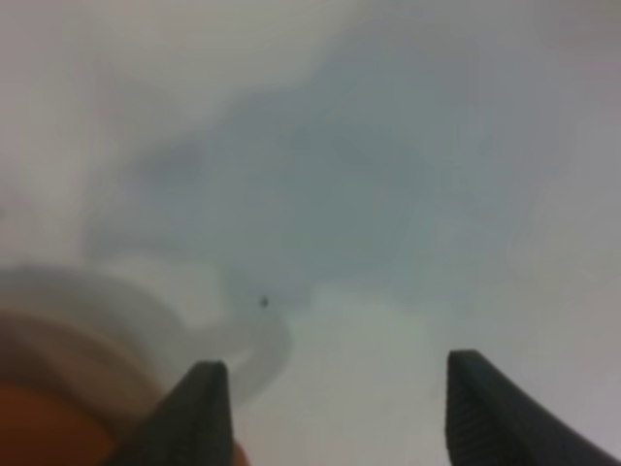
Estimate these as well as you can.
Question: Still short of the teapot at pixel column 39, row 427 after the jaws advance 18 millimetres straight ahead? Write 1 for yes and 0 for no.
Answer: 1

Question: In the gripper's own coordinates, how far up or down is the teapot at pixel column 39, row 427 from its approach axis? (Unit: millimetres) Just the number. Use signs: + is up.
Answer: -38

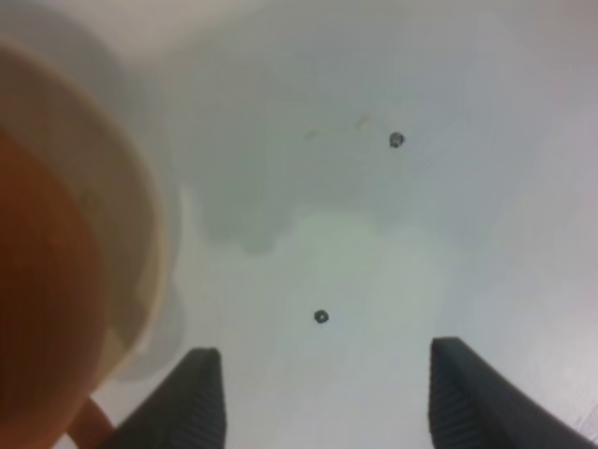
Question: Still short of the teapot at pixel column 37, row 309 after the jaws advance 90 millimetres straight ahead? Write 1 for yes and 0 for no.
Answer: 0

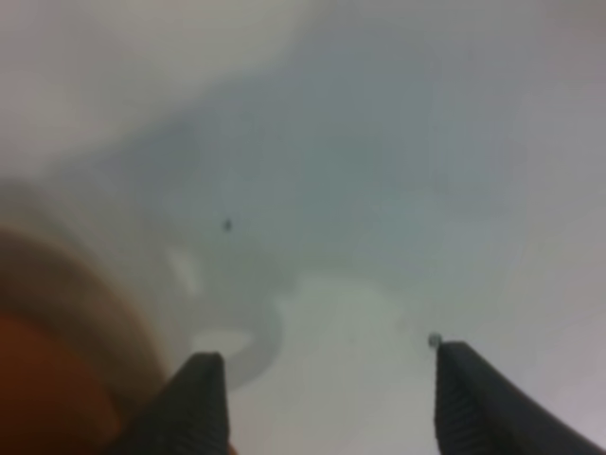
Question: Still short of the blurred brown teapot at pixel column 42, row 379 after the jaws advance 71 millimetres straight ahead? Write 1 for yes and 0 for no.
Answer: 0

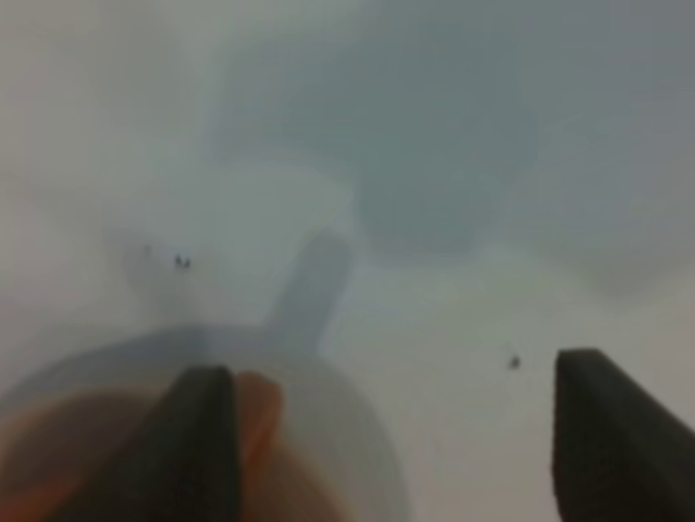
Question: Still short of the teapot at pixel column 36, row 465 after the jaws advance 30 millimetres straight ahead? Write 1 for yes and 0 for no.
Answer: 1

